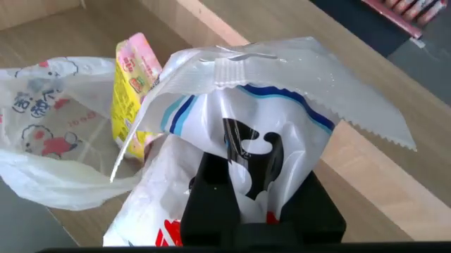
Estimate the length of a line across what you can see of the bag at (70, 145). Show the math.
Physical span ≈ 26.2 cm
Edge pixels: (70, 57), (70, 209)
Apparent span = 209 - 57 = 152 px
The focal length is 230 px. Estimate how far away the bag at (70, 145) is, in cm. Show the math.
Depth = focal length × physical span / apparent span = 230 × 26.2 / 152 = 39.6 cm
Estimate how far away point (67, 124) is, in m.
0.455
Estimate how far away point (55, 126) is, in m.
0.446
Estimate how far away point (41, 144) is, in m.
0.426
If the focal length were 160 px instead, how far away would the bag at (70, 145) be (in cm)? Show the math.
Depth = focal length × physical span / apparent span = 160 × 26.2 / 152 = 27.6 cm
